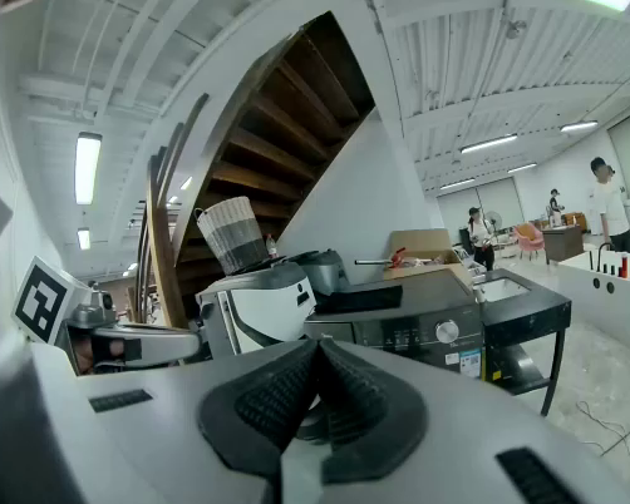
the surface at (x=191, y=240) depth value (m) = 1.6
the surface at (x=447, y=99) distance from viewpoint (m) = 1.7
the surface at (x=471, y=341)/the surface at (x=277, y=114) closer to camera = surface at (x=471, y=341)
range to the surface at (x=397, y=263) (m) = 1.3
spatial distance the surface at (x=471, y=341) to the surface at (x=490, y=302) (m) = 0.8
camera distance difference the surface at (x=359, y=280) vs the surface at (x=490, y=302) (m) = 1.2
